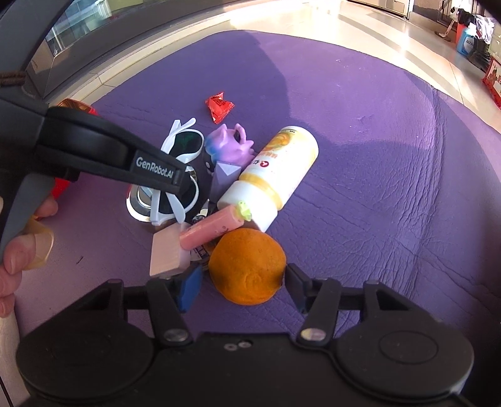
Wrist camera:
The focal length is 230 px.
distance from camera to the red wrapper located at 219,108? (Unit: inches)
The camera is 11.1 inches from the red wrapper located at 219,108.
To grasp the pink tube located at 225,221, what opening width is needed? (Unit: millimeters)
My estimate is 16 millimeters.
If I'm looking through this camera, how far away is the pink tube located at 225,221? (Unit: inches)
The depth is 6.5 inches.
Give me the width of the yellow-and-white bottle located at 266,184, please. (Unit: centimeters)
The yellow-and-white bottle located at 266,184: about 4.3 centimeters.
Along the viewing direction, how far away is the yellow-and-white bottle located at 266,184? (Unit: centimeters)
Close to 18.0 centimeters.
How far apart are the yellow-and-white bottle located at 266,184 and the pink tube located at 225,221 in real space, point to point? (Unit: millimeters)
About 44 millimeters apart.
